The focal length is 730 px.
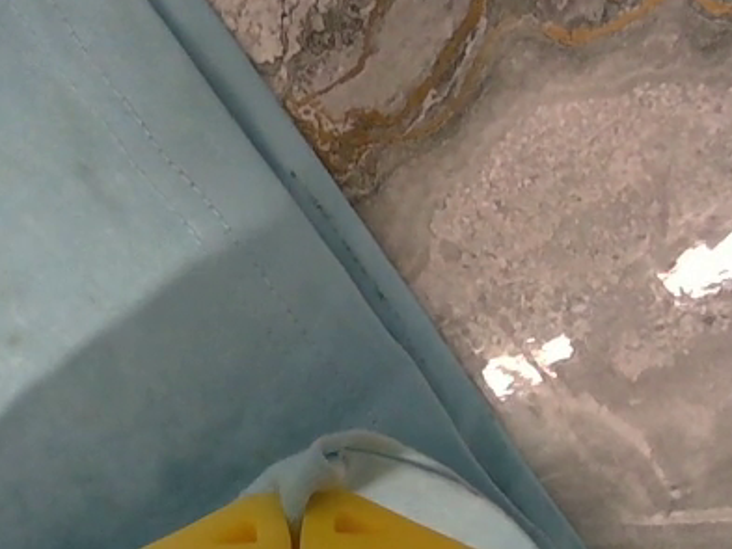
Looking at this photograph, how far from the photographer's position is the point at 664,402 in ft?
0.462

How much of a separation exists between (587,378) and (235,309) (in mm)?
66

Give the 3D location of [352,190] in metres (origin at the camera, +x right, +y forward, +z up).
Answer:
(-0.002, 0.126, 0.015)

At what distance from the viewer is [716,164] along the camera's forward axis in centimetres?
12.3

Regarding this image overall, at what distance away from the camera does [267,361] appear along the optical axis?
14.0cm

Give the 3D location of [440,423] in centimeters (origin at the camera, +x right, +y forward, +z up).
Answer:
(1.4, 14.2, -2.8)

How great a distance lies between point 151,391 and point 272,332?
0.029 m

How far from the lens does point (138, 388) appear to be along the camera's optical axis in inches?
5.64

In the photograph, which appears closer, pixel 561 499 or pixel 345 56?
pixel 345 56

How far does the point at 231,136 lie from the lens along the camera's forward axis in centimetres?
12.3

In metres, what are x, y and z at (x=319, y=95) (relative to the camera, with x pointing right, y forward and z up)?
(-0.008, 0.120, 0.030)

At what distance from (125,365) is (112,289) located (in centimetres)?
1.7

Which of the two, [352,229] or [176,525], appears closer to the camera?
[352,229]

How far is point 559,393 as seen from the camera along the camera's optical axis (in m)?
0.141

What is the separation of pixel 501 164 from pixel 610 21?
27mm

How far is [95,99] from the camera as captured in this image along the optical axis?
12.1cm

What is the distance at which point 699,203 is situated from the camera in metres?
0.125

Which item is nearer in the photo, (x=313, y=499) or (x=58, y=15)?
(x=313, y=499)

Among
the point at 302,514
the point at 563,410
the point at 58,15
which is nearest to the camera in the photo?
the point at 302,514

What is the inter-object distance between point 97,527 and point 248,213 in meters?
0.083

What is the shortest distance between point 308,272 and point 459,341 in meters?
0.031

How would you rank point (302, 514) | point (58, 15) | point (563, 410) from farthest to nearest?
point (563, 410), point (58, 15), point (302, 514)

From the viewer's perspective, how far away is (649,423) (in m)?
0.143
